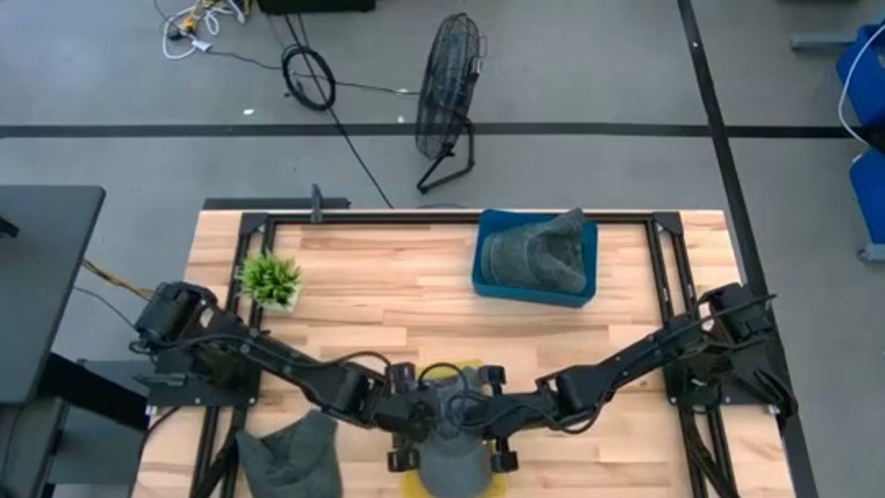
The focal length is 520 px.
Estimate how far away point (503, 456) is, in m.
0.864
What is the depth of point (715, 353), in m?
0.686
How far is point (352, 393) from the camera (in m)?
0.737
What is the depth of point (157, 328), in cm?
65.7
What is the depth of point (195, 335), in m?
0.755
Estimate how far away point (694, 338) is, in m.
0.668
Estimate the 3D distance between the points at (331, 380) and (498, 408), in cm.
24.8
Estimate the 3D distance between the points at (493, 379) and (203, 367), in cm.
49.1
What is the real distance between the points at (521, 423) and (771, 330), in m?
0.351
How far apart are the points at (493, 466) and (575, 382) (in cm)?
20.9
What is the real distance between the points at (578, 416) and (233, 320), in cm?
50.0
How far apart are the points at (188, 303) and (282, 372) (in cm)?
15.1
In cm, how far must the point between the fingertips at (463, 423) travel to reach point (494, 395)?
9.5
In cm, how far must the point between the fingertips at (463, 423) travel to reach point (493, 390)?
9.7
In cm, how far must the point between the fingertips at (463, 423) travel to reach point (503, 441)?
10.1
